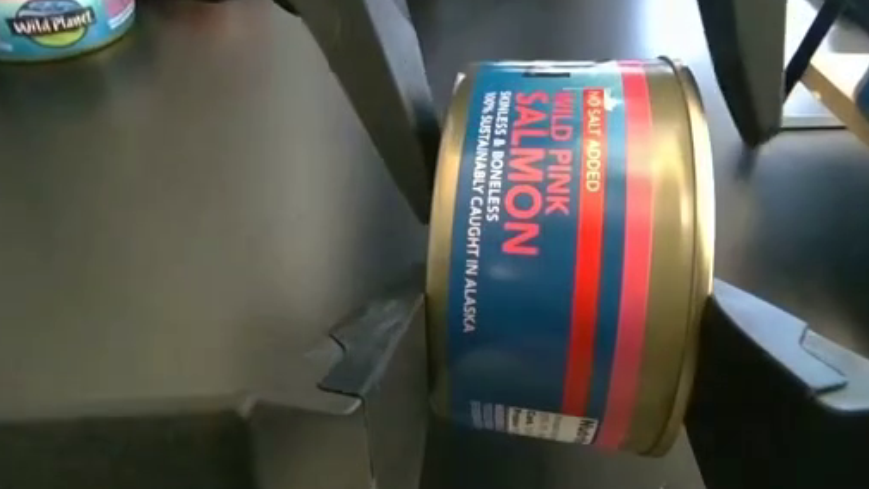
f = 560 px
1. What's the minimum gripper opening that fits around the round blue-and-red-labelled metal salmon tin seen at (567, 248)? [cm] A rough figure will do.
4cm
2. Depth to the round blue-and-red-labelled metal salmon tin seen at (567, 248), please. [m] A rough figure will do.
0.08m
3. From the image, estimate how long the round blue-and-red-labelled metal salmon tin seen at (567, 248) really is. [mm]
66mm
